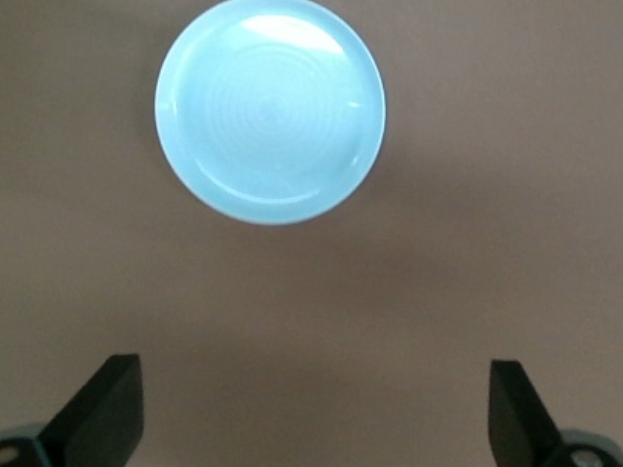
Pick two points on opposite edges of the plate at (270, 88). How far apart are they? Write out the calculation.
Real span ~ 18.6 cm
Opposite edges: (155, 109), (384, 109)
Span in the image = 384 - 155 = 229 px
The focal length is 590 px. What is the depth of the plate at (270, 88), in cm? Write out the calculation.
Distance = focal length * real span / span in the image = 590 * 18.6 / 229 = 47.9 cm
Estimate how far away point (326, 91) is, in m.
0.490
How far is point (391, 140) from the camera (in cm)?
50.3
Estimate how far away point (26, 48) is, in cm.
48.1
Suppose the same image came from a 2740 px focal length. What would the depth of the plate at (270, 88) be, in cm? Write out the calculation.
Distance = focal length * real span / span in the image = 2740 * 18.6 / 229 = 222.6 cm
